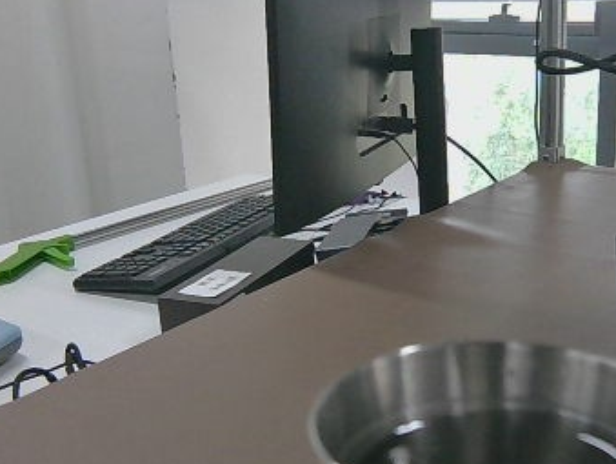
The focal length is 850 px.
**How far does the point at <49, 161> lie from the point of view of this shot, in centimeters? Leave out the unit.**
263.6

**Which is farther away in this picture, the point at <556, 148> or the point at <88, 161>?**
point at <88, 161>

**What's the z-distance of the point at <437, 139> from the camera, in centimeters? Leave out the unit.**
110.6

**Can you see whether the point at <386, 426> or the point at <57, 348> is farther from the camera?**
point at <57, 348>

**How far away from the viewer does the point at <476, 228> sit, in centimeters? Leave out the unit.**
102.3

